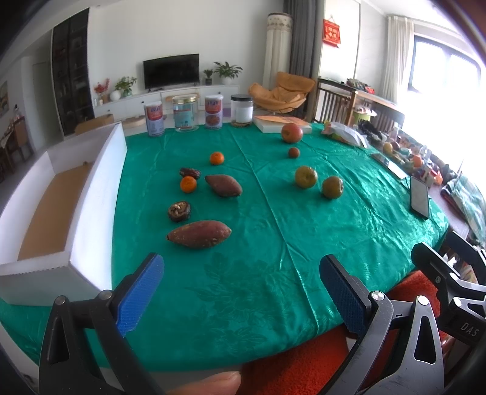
<question>To find the long reddish-brown sweet potato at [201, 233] in the image after spotting the red apple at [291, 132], should I look right or left?
A: right B: left</question>
<answer>B</answer>
<question>If the arms must not cross, with one working from the image's left and the other from its right, which object goes to the left arm, the long reddish-brown sweet potato or the red apple?
A: the long reddish-brown sweet potato B: the red apple</question>
<answer>A</answer>
